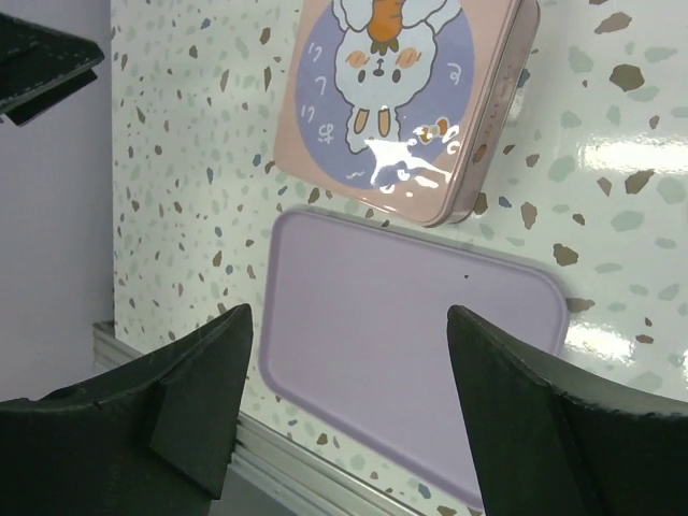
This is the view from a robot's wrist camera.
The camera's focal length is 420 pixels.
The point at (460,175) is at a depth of 30.2 cm.
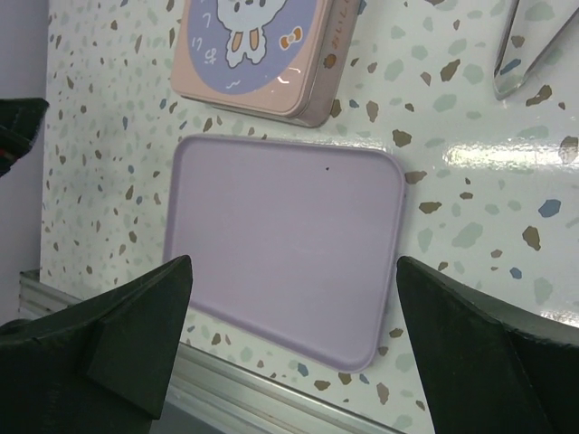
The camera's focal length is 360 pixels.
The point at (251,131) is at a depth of 42.0 cm.
